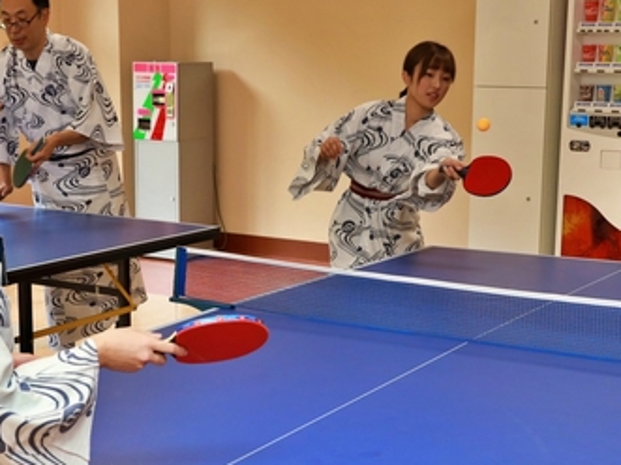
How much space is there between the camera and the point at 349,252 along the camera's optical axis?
4674mm

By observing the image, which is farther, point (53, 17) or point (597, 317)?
point (53, 17)

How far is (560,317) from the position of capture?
323cm

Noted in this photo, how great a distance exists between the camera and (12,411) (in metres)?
1.77

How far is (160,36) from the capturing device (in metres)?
8.90

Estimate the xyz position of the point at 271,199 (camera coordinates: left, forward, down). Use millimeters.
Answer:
(281, 8649, -233)

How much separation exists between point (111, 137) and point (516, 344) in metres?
2.58

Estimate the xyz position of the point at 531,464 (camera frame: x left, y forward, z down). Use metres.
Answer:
(-0.39, 2.16, 0.41)

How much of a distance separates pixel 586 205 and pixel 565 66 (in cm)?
77

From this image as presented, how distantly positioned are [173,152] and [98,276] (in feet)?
10.9

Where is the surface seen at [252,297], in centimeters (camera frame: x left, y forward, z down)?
(16, 344, 18)

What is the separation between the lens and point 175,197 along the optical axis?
8371mm

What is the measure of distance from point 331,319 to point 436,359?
1.39 ft

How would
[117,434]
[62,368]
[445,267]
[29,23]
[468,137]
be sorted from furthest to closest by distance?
[468,137] → [29,23] → [445,267] → [117,434] → [62,368]

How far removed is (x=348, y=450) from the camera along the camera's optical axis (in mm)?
2203

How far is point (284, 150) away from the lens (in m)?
8.51

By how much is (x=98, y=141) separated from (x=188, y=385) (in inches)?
104

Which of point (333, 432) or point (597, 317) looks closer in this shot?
point (333, 432)

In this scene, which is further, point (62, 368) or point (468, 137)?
point (468, 137)

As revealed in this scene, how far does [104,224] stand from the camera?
4.61m

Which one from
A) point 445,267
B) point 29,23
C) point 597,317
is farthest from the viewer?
point 29,23

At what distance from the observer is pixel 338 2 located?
814 cm

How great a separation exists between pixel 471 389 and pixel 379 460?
1.68 ft
